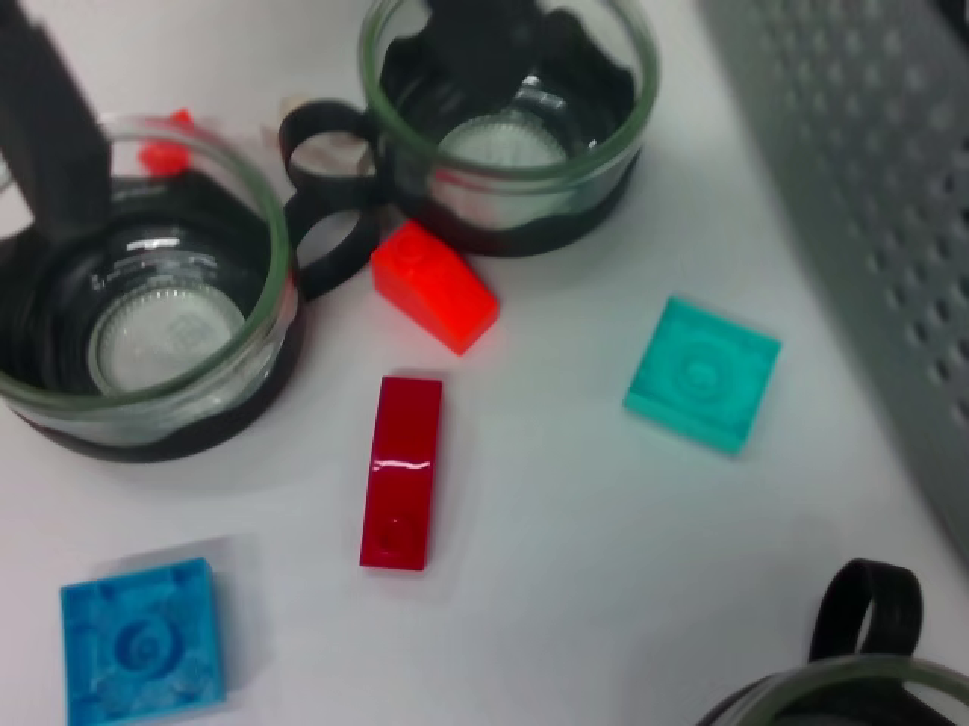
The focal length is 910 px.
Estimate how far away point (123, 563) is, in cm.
21.5
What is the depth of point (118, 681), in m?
0.196
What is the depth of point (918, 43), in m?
0.173
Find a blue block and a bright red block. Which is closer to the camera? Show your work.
Blue block: at (143, 657), depth ≈ 19.8 cm
Bright red block: at (421, 276), depth ≈ 23.6 cm
Depths: 19.8 < 23.6
Closer: blue block
